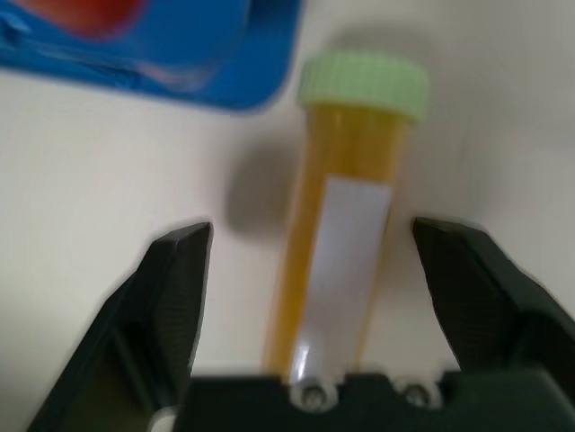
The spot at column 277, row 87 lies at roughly 11.3 cm from the camera.
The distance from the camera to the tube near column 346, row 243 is 9.2 cm.
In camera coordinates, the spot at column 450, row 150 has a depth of 10.6 cm.
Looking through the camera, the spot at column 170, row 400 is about 6.9 cm away.
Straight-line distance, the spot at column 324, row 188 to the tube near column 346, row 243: 1.5 cm.
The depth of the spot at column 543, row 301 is 6.4 cm.
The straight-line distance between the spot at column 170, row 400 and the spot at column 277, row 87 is 9.1 cm.
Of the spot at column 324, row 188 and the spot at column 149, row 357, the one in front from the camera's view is the spot at column 149, row 357.
